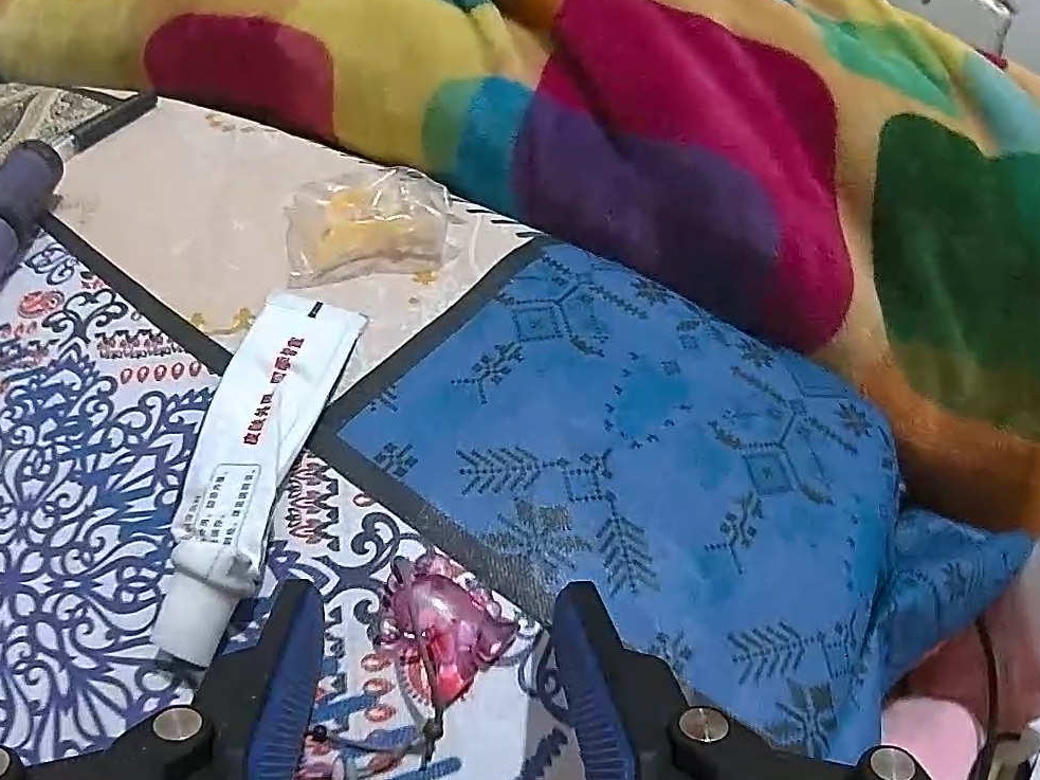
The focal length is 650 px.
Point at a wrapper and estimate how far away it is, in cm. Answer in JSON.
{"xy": [367, 227], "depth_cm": 19.8}
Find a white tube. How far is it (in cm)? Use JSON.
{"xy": [261, 459], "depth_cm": 13.9}
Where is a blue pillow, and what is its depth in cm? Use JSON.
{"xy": [663, 459], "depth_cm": 15.3}
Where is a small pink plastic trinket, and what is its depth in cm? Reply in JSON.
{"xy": [446, 624], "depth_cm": 12.7}
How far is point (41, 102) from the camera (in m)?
0.282
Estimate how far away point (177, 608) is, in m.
0.112
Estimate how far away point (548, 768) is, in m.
0.110
